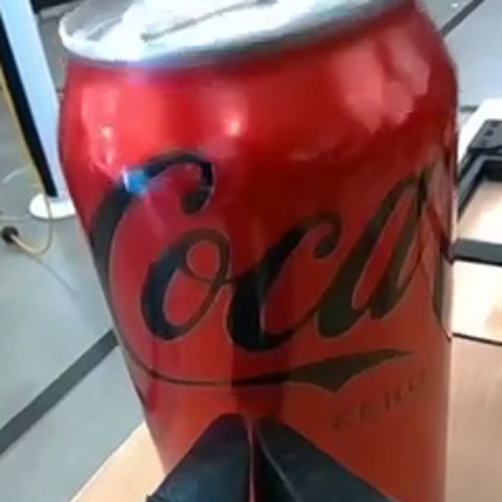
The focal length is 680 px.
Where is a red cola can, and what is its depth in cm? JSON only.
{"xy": [261, 103], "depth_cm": 8.6}
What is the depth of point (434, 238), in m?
0.104
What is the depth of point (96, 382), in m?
1.785
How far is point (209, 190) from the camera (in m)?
0.089
